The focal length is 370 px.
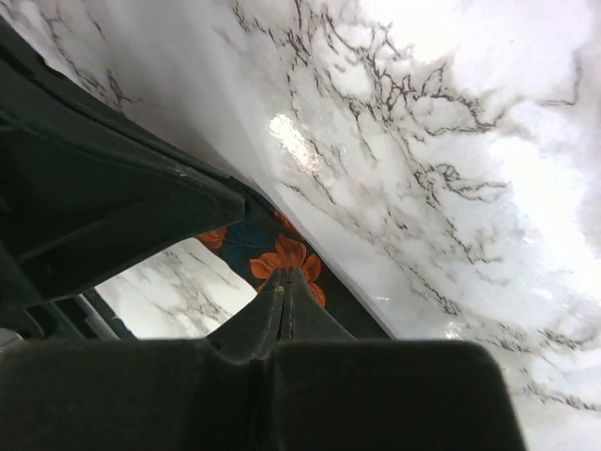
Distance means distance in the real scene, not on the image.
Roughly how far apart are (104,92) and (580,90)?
0.661ft

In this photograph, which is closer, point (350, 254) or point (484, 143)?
point (484, 143)

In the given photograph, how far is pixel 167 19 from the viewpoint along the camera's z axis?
0.519ft

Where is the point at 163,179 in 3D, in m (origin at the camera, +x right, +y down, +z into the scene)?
(-0.048, -0.016, 0.126)

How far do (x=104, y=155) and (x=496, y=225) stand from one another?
0.479 feet

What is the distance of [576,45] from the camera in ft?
0.41

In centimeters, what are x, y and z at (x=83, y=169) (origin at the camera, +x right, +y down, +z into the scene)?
(-6.7, -1.8, 11.1)

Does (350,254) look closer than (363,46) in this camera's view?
No

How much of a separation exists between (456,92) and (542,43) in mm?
31

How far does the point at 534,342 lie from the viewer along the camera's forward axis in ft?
0.54

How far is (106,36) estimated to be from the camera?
6.61 inches

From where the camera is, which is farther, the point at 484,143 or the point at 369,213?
the point at 369,213

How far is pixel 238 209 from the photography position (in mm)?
153

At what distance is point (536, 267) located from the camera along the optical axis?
5.99 inches

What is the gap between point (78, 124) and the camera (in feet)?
0.34

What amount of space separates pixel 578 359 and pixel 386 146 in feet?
0.41

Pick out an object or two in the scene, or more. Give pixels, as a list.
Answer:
- tie (305,264)

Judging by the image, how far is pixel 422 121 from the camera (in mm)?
145
